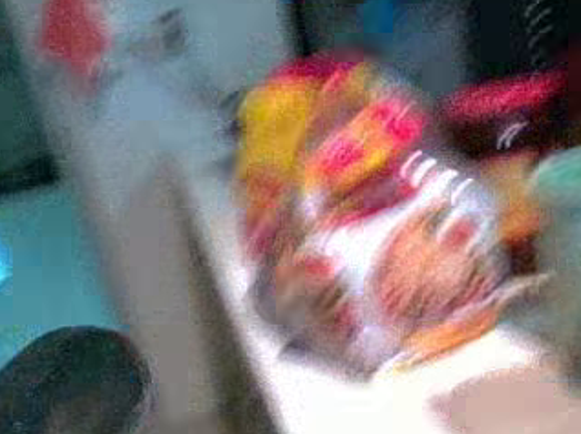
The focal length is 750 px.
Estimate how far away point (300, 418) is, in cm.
33.1
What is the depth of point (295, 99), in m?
0.39
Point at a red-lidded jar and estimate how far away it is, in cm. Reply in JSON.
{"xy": [501, 123], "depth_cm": 40.2}
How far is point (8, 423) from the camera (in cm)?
7.1
